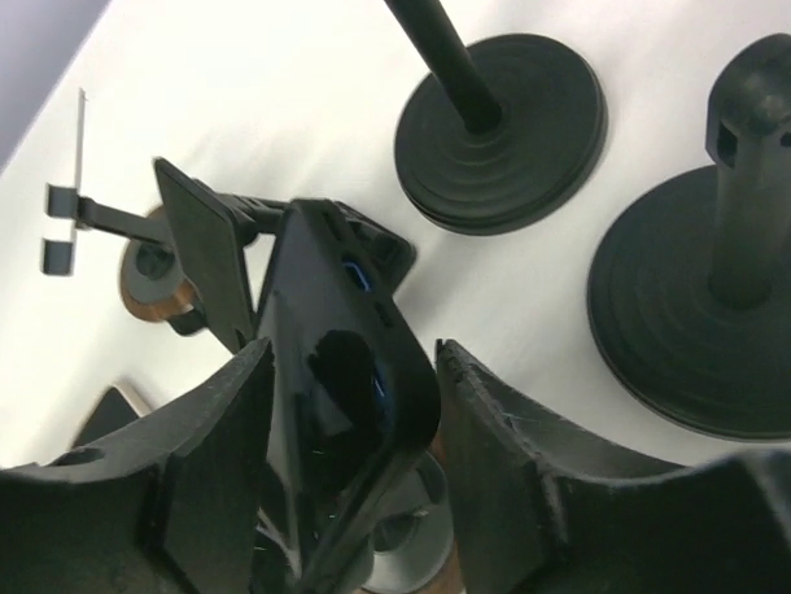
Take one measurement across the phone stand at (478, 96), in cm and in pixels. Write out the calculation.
Actual size ≈ 10.2 cm
Endpoints: (405, 108), (596, 79)
Size in pixels = √((596 − 405)² + (108 − 79)²) = 193 px
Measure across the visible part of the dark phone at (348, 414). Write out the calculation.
Actual size ≈ 9.1 cm
Endpoints: (343, 219), (353, 556)
Size in pixels = √((353 − 343)² + (556 − 219)²) = 337 px
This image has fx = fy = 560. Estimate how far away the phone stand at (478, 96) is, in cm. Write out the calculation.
Distance = focal length × actual size / size in pixels = 560 × 10.2 / 193 = 29.6 cm
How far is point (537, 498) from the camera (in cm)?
6.4
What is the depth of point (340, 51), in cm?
38.2
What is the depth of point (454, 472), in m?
0.117
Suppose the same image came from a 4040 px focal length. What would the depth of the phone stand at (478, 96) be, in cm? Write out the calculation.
Distance = focal length × actual size / size in pixels = 4040 × 10.2 / 193 = 213.5 cm
